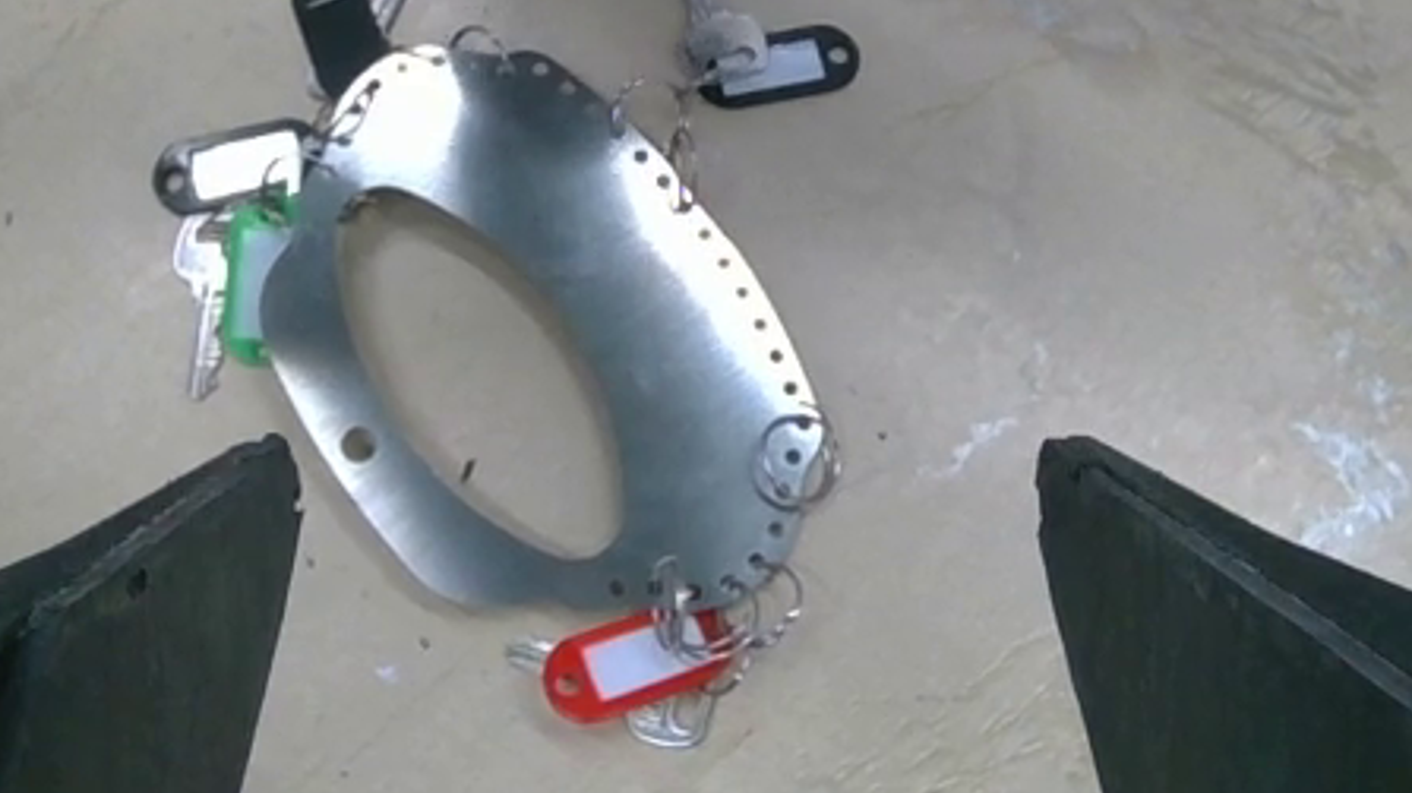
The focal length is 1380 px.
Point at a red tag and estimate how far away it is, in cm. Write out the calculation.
Position in the image: (608, 674)
Edges: (548, 691), (725, 634)
Apparent span = √((725 - 548)² + (691 - 634)²) = 186 px
Real span ≈ 4.6 cm
Distance from the camera = focal length · real span / apparent span = 1380 · 4.6 / 186 = 34.1 cm
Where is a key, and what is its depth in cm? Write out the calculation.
Position in the image: (200, 235)
Edges: (198, 216), (209, 393)
Apparent span = √((209 - 198)² + (393 - 216)²) = 177 px
Real span ≈ 5.1 cm
Distance from the camera = focal length · real span / apparent span = 1380 · 5.1 / 177 = 39.8 cm
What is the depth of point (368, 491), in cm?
35.7
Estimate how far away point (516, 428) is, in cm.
36.6
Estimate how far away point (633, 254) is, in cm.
37.6
